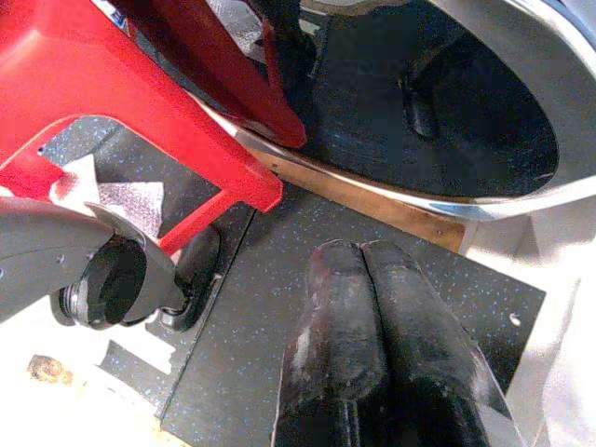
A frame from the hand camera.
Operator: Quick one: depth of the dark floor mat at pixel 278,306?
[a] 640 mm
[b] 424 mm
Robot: a
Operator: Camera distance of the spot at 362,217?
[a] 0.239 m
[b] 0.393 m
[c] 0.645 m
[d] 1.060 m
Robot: c
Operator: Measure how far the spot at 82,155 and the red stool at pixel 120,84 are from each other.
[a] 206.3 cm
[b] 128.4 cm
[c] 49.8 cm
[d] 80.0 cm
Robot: c
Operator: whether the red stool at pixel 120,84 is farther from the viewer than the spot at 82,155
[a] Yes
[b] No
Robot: b
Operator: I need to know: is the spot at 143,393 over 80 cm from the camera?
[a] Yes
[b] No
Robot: b
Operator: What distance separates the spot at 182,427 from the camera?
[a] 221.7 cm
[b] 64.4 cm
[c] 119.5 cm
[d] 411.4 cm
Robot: b
